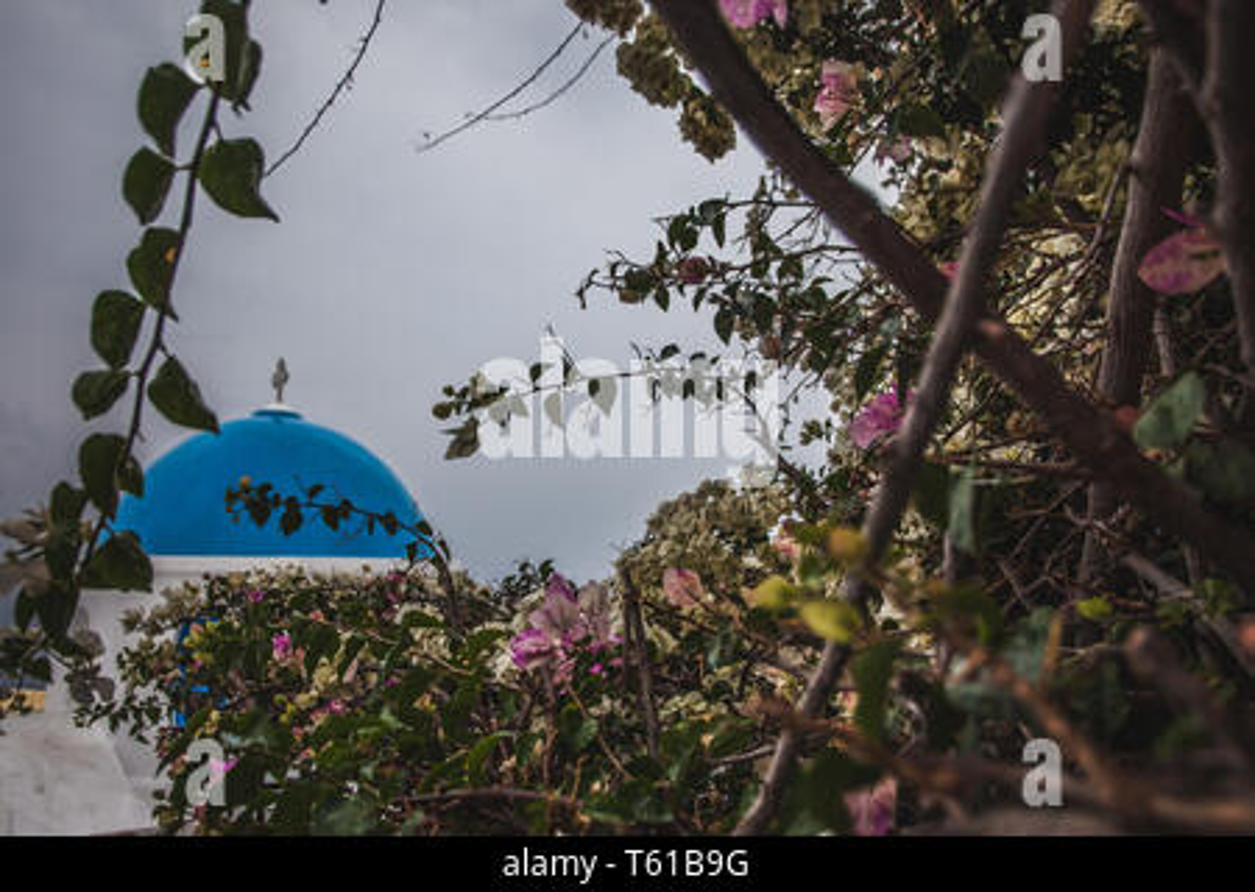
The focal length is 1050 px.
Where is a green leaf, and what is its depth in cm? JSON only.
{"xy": [874, 687], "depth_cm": 68.4}
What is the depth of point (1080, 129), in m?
1.317
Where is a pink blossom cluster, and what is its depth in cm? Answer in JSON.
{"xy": [564, 631], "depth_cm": 127.2}
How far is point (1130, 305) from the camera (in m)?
1.079
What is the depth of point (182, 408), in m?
0.962
